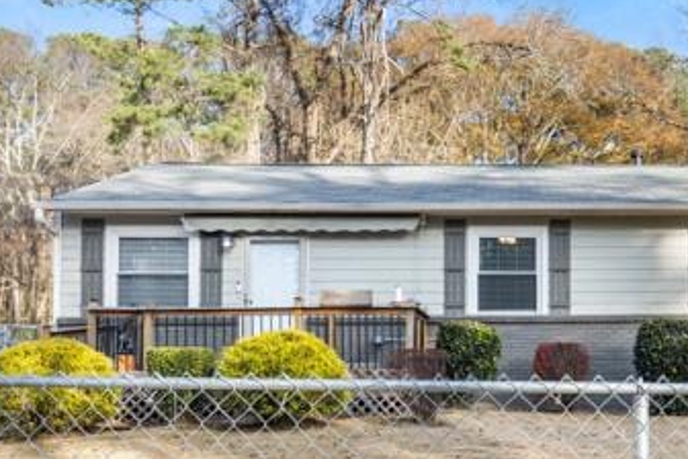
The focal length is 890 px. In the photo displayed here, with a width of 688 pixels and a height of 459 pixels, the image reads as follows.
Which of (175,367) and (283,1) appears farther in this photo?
(283,1)

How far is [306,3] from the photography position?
2632 cm

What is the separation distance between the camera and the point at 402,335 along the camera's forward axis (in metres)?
11.2

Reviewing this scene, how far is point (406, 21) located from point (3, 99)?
1714 centimetres

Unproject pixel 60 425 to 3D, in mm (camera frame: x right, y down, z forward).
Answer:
(-2791, 1937, 9045)

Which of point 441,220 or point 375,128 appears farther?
point 375,128

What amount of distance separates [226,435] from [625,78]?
73.8 ft

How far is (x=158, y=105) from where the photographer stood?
74.4 feet

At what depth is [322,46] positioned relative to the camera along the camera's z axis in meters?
26.8

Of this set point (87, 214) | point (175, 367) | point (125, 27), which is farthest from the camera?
point (125, 27)

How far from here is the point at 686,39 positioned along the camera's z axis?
24.8 meters

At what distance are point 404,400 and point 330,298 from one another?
2701mm

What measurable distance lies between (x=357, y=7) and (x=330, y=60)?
189 centimetres

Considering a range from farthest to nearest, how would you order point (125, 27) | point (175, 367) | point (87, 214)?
point (125, 27) → point (87, 214) → point (175, 367)

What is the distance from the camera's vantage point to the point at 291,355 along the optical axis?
30.3 ft

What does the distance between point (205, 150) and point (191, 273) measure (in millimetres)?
14500

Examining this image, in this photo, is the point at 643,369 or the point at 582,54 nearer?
the point at 643,369

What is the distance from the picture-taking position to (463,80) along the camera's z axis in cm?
2748

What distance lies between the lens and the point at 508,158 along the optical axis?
28829mm

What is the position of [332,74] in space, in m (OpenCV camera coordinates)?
(-0.32, -4.73, 27.30)

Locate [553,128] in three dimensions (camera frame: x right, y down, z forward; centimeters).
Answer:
(684, -331, 2845)

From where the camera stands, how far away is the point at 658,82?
95.1 feet

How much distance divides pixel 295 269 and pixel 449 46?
12877mm
